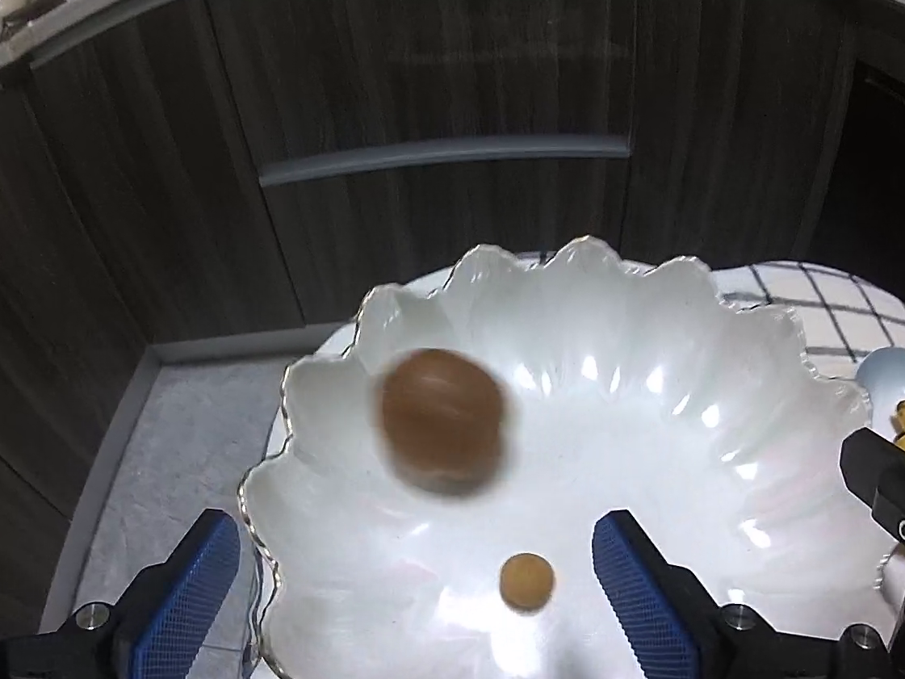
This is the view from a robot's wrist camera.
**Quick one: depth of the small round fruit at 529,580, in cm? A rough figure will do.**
19cm

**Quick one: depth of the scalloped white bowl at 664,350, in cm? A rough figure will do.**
26cm

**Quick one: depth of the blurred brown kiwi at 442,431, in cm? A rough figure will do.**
23cm

